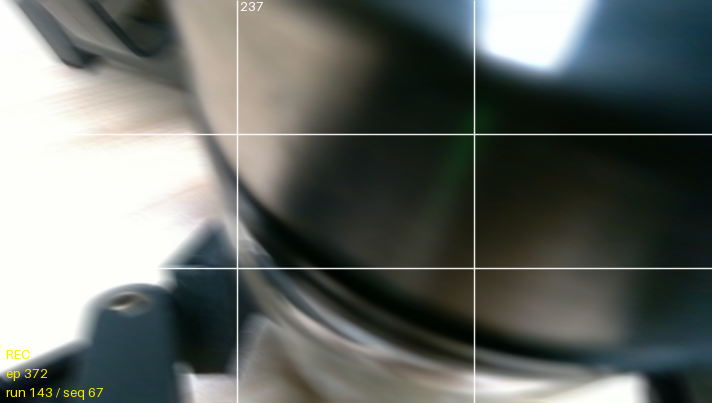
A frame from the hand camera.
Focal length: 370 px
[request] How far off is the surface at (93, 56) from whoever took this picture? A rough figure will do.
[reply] 15 centimeters
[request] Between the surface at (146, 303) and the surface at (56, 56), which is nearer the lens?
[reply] The surface at (146, 303)
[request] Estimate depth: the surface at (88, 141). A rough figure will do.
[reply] 13 centimeters
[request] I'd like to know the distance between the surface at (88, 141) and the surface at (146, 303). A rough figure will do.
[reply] 10 centimeters
